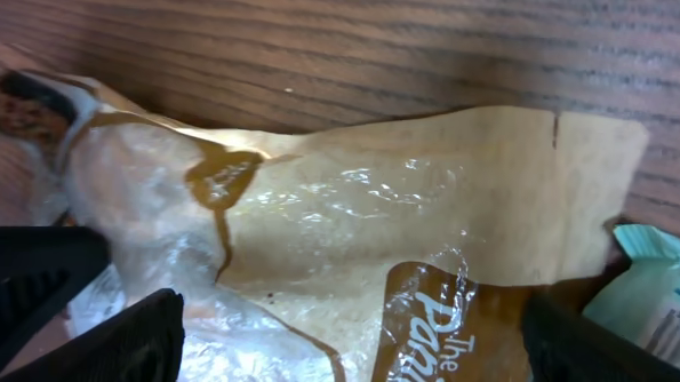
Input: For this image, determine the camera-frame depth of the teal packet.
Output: 8.6 cm
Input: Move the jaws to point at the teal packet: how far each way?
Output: right 7.1 cm; up 0.8 cm
